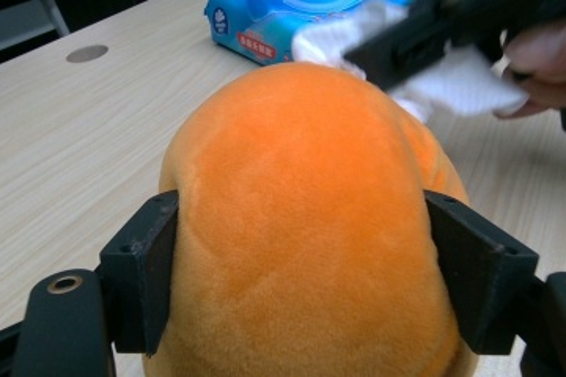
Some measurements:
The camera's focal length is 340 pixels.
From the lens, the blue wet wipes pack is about 0.307 meters away.
